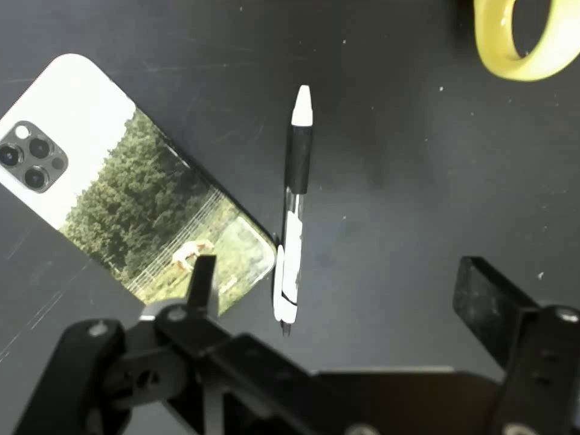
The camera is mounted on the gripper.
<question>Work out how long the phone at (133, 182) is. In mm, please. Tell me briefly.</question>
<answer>Looks like 151 mm.</answer>
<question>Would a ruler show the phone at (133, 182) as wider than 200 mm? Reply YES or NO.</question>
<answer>NO.</answer>
